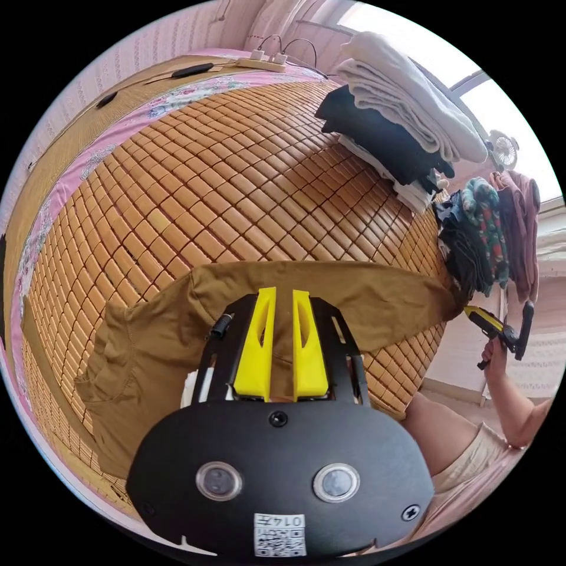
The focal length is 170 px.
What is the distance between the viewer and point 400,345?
0.856 feet

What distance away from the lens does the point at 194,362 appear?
6.76 inches

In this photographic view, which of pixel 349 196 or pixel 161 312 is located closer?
pixel 161 312

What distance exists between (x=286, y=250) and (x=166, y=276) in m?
0.158

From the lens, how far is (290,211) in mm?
226

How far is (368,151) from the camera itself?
0.247m

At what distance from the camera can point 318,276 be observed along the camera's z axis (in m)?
0.223

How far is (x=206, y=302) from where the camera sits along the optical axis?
0.580ft

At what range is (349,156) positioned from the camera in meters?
0.279

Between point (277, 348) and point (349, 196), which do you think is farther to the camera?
point (349, 196)

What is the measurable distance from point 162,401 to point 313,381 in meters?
0.227

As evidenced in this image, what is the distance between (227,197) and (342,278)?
0.654 ft

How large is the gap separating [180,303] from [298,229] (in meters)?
0.181

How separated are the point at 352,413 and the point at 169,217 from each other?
262mm

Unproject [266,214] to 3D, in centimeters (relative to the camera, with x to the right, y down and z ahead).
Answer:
(-2.6, -10.2, 21.6)

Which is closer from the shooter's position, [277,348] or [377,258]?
[277,348]

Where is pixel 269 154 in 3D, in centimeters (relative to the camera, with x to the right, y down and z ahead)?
(-2.6, -22.8, 22.8)

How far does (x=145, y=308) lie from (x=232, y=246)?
132mm

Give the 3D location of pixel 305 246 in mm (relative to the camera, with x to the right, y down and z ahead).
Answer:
(28, -59, 226)

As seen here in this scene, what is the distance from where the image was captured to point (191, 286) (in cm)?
17.0

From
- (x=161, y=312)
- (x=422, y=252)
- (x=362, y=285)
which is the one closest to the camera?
(x=161, y=312)

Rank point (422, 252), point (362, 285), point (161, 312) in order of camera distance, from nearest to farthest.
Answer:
point (161, 312), point (362, 285), point (422, 252)

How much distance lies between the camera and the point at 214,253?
7.57 inches
